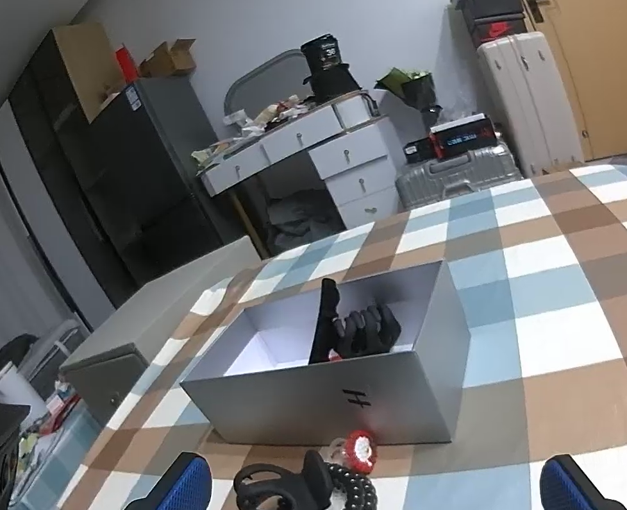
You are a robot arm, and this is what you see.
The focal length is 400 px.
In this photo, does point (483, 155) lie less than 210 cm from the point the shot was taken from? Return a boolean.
True

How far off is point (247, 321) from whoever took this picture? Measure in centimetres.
In camera coordinates, point (247, 321) has a depth of 33.7 cm.

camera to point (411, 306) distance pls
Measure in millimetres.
The depth of point (411, 306) is 267 mm.

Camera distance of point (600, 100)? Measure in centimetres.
Relative to the camera, point (600, 100) sits at a depth of 161.5 cm.

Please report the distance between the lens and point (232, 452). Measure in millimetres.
Point (232, 452) appears at a camera distance of 267 mm.

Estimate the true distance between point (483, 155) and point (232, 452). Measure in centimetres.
Point (232, 452) lies at a distance from point (483, 155) of about 137.6 cm.

